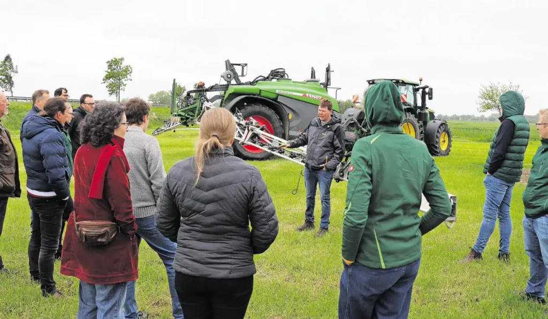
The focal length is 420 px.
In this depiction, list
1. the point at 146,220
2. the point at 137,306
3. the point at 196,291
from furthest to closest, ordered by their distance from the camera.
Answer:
the point at 137,306 → the point at 146,220 → the point at 196,291

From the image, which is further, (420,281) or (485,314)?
(420,281)

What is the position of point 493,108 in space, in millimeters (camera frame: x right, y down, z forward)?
(24833, -5717, 48000)

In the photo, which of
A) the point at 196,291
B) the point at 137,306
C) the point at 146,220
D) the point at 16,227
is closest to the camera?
the point at 196,291

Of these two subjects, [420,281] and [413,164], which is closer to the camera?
[413,164]

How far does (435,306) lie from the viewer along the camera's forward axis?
3701 millimetres

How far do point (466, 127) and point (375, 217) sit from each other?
52.9 metres

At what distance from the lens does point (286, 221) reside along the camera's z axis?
636cm

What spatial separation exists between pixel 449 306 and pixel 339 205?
383cm

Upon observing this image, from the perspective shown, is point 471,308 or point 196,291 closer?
point 196,291

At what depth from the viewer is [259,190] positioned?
7.32 feet

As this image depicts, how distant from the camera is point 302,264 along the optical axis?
15.3 feet

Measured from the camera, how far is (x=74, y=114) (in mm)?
5992

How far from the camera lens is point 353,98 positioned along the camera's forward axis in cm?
1243

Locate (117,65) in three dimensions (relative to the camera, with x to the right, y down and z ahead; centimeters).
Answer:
(-1438, -863, 3900)

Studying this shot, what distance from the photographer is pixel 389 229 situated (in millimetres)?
2230

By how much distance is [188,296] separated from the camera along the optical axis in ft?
7.32

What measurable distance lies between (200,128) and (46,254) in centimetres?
226

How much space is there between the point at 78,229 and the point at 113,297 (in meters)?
0.49

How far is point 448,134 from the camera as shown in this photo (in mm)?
15797

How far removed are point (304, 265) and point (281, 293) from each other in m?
0.74

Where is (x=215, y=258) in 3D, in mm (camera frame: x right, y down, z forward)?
(-298, 505, 2162)

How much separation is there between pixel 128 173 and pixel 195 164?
1035 mm
